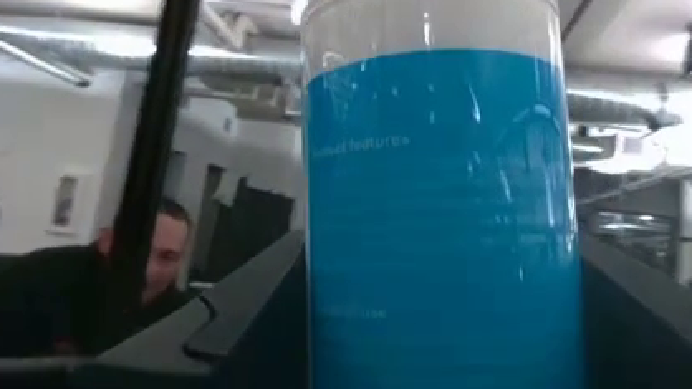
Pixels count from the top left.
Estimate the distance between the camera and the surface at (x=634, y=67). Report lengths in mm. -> Roughly 4167 mm from the viewpoint.
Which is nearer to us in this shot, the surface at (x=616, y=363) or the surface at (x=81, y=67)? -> The surface at (x=616, y=363) is in front.
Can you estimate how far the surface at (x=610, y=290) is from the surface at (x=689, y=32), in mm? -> Best guess: 4427 mm.
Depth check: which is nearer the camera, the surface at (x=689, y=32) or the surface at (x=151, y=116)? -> The surface at (x=151, y=116) is the nearer one.
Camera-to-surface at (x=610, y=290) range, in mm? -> I'd estimate 79 mm.
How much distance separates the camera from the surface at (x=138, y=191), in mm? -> Maybe 632 mm.
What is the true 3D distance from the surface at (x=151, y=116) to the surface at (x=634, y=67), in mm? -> Roughly 4483 mm.
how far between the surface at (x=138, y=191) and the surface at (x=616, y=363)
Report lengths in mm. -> It's about 619 mm.
